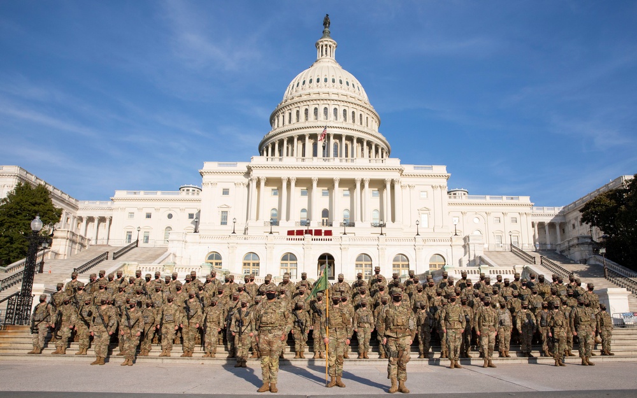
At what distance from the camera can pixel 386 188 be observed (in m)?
66.4

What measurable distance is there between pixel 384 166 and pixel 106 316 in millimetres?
54065

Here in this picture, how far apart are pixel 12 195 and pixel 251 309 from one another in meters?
47.4

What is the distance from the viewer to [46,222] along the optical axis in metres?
49.3

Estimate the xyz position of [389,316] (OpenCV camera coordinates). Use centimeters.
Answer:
(164, 271, 1109)

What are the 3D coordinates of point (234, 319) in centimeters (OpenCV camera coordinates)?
(-253, 362, 1436)

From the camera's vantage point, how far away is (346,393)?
10242 mm

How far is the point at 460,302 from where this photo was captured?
14.9m

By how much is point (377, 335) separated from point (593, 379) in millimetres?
6118

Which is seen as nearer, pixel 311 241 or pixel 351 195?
pixel 311 241

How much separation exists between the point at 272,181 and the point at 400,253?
94.6 feet

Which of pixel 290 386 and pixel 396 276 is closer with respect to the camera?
pixel 290 386

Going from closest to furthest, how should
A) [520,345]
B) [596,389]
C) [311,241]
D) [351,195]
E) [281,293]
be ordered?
[596,389] → [281,293] → [520,345] → [311,241] → [351,195]

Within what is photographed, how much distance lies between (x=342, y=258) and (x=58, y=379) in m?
32.6

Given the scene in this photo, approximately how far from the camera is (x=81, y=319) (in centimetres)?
1582

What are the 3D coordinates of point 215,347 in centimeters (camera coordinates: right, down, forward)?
(-322, 464, 1498)

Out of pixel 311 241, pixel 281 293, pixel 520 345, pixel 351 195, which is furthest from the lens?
pixel 351 195

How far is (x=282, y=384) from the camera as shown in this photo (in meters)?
11.2

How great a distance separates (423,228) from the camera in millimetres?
68188

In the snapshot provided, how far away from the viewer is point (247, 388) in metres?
10.6

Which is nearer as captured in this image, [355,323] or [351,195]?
[355,323]

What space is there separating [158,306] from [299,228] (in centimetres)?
4320

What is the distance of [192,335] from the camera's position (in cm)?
1523
